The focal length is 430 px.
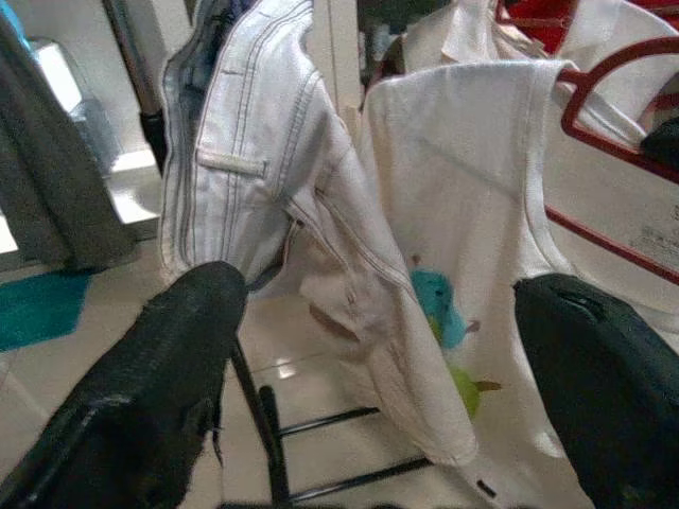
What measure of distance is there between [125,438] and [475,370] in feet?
1.278

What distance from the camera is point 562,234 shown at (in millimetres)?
307

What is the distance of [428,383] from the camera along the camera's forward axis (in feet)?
1.362

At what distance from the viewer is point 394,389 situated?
458 millimetres

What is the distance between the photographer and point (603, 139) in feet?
0.828

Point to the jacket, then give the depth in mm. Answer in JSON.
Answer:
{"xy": [266, 180], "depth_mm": 332}

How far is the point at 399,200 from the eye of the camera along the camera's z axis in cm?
37.4

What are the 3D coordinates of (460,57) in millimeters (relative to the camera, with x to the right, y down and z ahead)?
(135, -228, 498)

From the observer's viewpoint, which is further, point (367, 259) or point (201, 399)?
point (367, 259)

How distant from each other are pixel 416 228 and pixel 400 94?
0.115 m

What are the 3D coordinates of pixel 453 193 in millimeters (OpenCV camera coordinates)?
(88, -50, 348)

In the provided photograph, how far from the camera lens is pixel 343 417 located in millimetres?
961

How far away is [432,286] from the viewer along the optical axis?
15.88 inches

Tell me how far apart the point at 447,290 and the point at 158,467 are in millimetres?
348

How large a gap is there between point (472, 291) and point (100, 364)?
0.339 metres

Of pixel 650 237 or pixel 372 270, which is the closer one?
pixel 650 237

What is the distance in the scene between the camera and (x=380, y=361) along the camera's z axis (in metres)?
0.450

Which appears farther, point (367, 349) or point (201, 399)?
point (367, 349)
